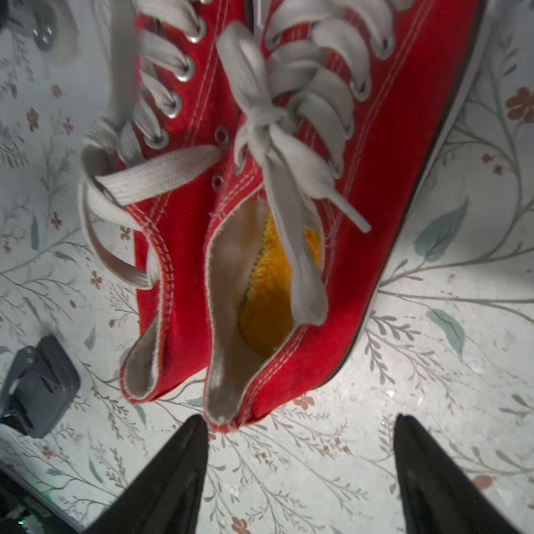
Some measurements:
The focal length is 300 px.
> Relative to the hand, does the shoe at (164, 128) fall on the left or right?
Left.
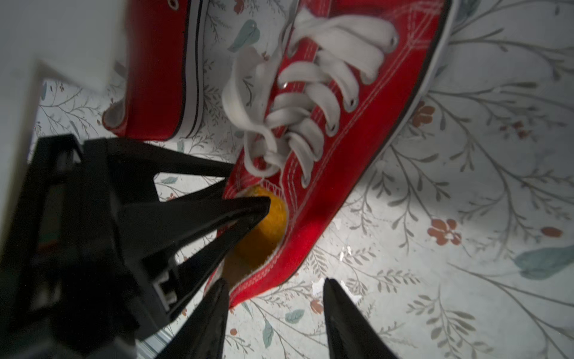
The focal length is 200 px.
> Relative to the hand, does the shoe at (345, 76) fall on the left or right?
Right.
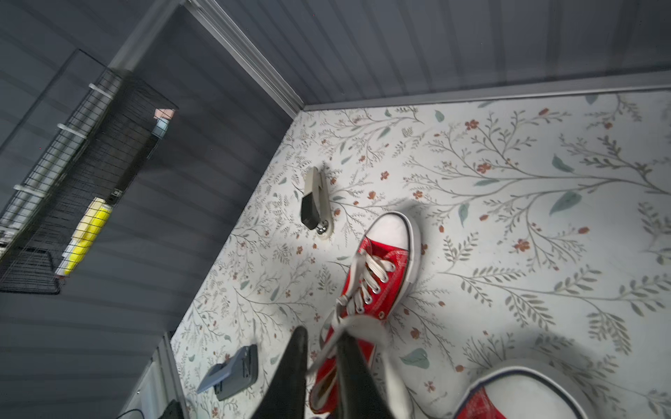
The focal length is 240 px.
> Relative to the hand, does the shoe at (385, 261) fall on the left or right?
Right.
